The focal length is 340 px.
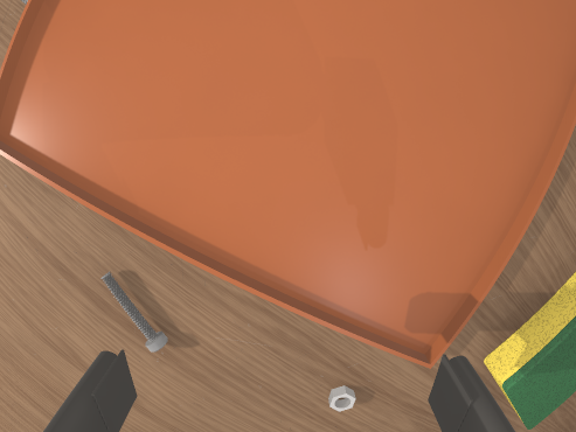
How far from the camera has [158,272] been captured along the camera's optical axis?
14.8 centimetres

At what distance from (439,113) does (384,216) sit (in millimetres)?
50

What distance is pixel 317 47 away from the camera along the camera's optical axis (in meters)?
0.12

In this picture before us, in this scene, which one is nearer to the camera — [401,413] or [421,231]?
[421,231]

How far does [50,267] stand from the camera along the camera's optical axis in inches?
5.80

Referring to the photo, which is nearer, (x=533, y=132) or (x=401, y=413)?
(x=533, y=132)

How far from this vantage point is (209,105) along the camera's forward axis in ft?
0.42

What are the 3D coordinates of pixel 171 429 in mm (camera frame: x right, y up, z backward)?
(-73, -135, -176)

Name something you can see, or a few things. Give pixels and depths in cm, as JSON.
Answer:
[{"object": "nut", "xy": [341, 402], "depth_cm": 16.6}, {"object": "tray", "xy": [311, 113], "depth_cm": 12.8}, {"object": "bolt", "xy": [136, 314], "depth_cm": 14.6}, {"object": "sponge", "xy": [564, 340], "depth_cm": 12.8}]

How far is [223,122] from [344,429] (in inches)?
7.20

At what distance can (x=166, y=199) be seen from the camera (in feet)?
0.45

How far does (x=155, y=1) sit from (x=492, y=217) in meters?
0.18

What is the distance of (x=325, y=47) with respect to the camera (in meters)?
0.12

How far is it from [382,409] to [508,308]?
0.09 meters

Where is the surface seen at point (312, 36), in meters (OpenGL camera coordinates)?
(0.010, 0.071, -0.120)

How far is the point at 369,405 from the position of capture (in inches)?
6.69

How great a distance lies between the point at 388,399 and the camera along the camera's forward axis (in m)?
0.17
